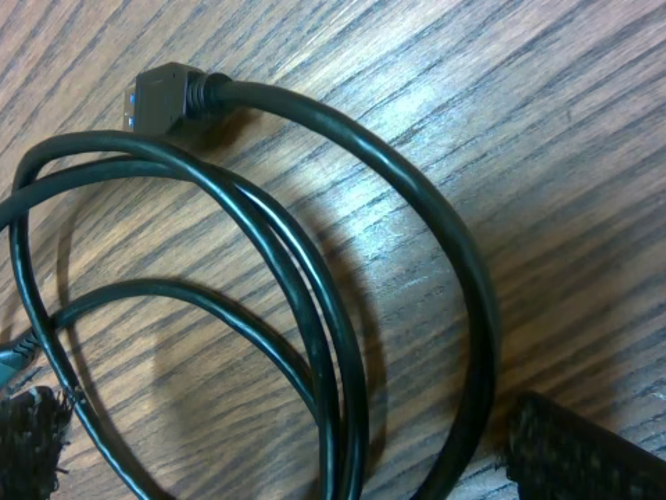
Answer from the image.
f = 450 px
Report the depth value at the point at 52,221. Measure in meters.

Looks like 0.132 m.

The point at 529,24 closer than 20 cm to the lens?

yes

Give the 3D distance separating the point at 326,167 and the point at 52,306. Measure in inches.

Approximately 3.9 in.

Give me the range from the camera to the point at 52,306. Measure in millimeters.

Estimated at 135 mm.

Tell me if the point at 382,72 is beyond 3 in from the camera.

yes

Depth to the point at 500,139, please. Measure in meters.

Approximately 0.099 m.

